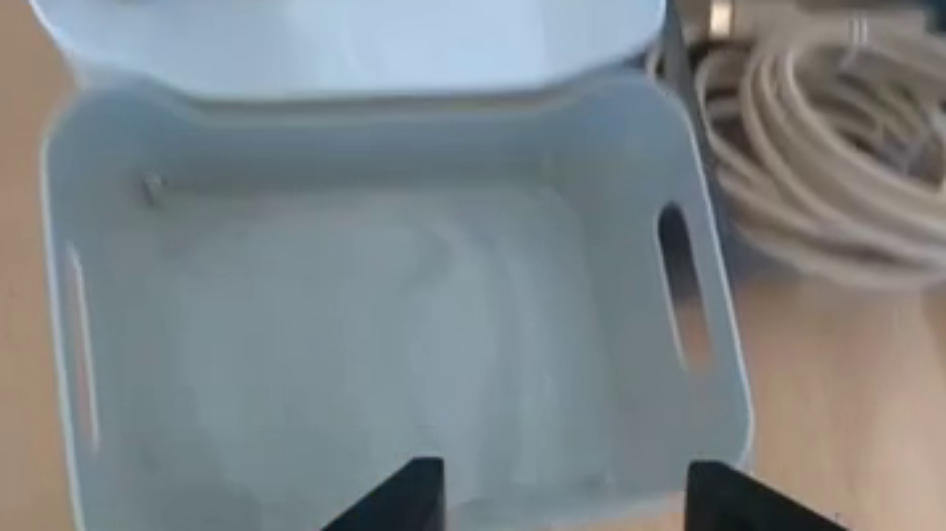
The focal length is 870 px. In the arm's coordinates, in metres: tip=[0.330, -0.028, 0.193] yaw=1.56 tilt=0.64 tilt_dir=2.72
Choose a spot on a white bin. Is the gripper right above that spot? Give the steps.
White bin: at (358, 278)
Going straight down, the gripper lands at: (351, 527)
Error right in the picture ≈ -0.001 m
Error up in the picture ≈ 0.091 m
Picture right, in the arm's axes = (cos(yaw), sin(yaw)) = (cos(1.56), sin(1.56)) = (0.011, 1.000)
Picture up, in the arm's axes = (-sin(yaw), cos(yaw)) = (-1.000, 0.011)
Move = error right · picture right + error up · picture up = -0.001 · (0.011, 1.000) + 0.091 · (-1.000, 0.011) = (-0.091, 0.000) m
Goal = tip + move = (0.330, -0.028) + (-0.091, 0.000) = (0.239, -0.028) m
Length of the move = √((-0.091)² + 0.000²) = 0.091 m
Lined up (within 0.02 m)? 0.091 ≥ 0.02, so no
